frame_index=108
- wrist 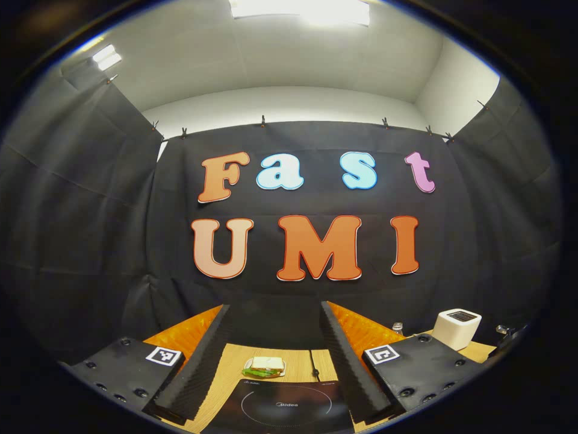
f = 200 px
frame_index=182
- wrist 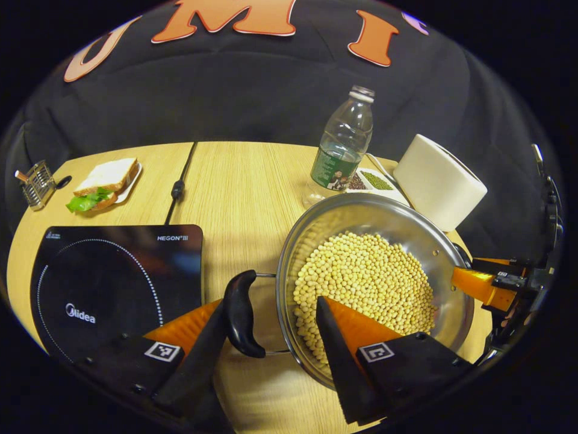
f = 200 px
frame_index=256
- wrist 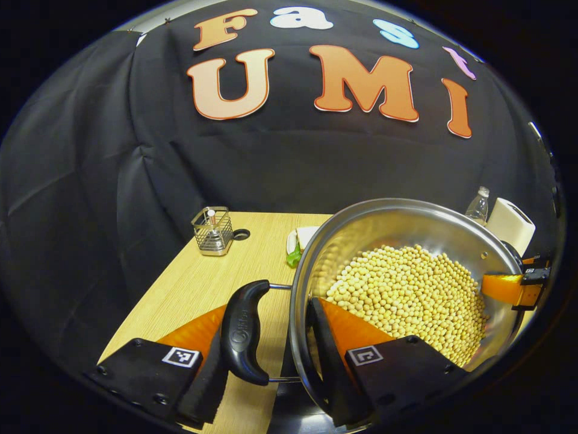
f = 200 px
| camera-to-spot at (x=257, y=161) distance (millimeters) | 582 |
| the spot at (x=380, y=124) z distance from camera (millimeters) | 445 |
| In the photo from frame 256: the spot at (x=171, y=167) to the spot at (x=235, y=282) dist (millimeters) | 555 |
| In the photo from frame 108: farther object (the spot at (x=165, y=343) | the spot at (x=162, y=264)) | spot at (x=162, y=264) |
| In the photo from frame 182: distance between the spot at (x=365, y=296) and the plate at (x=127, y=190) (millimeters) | 400 |
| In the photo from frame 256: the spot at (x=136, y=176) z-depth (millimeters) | 531 |
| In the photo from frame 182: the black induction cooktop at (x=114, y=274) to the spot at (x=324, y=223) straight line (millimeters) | 233 |
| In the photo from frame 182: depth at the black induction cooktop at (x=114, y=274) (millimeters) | 116 |
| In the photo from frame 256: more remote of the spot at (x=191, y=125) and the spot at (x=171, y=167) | spot at (x=171, y=167) |
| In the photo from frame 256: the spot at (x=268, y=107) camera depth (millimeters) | 473 |
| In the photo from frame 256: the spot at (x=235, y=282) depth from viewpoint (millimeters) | 364 |
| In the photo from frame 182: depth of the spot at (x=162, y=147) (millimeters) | 377 |
